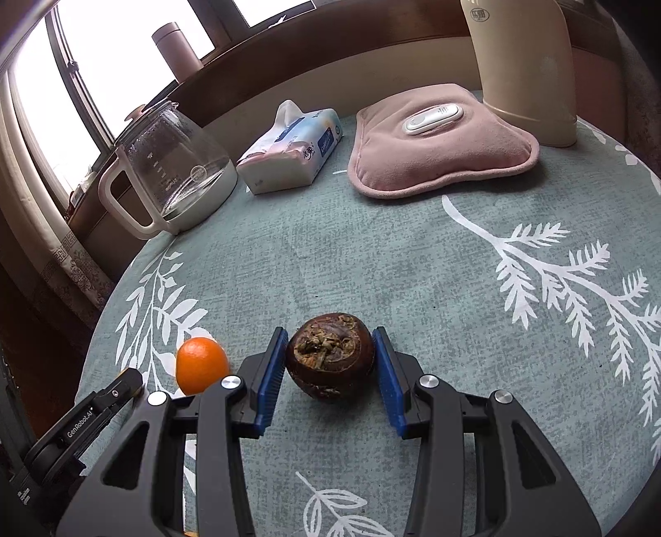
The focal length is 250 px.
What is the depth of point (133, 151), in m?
0.25
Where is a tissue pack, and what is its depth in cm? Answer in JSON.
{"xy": [288, 157], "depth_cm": 23.9}
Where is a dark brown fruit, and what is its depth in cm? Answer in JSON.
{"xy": [329, 358], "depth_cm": 9.8}
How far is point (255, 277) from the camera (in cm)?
19.2
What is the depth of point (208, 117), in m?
0.40
